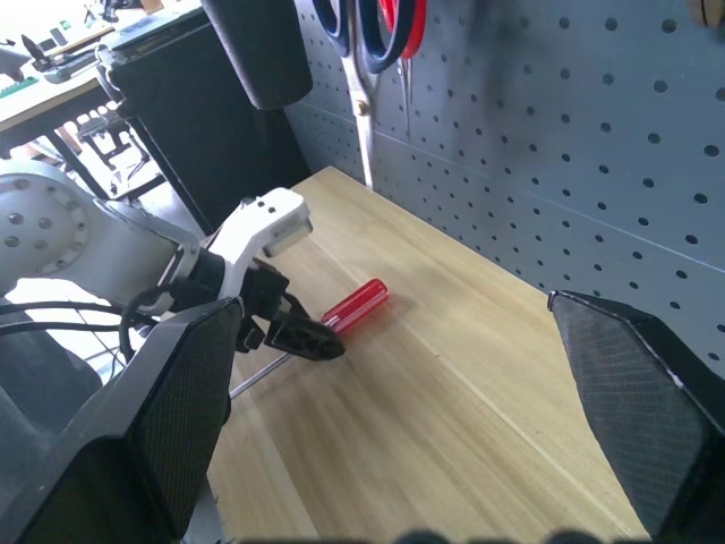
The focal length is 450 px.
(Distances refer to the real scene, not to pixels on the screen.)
**Question:** How long would a straight line from the spot at <275, 393> to the spot at <562, 260> be?
**Answer:** 245 millimetres

**Question:** How long would a straight line from the spot at <718, 151> to the spot at <253, 288> be?
**Answer:** 276 millimetres

**Question:** How long would a straight line from the spot at <460, 364> to the spot at <256, 405> be?
**Answer:** 169 millimetres

**Question:** how far away is the spot at <258, 220> from the camera in this shot
**Answer:** 323 millimetres

**Question:** Is the spot at <718, 151> less than 400 millimetres from the camera?
**Answer:** yes

